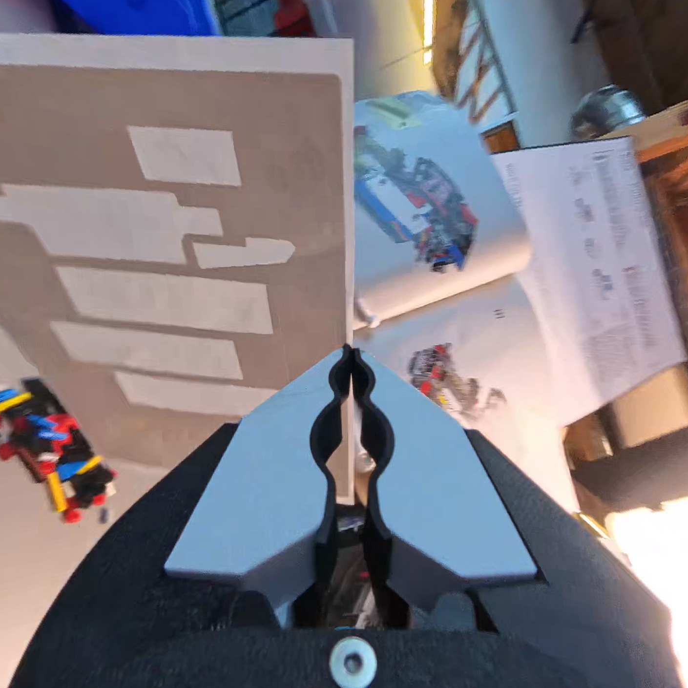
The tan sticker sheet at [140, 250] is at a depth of 152 millimeters.
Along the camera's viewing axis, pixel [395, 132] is 381 millimeters out.
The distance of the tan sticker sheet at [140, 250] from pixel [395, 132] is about 302 millimeters.
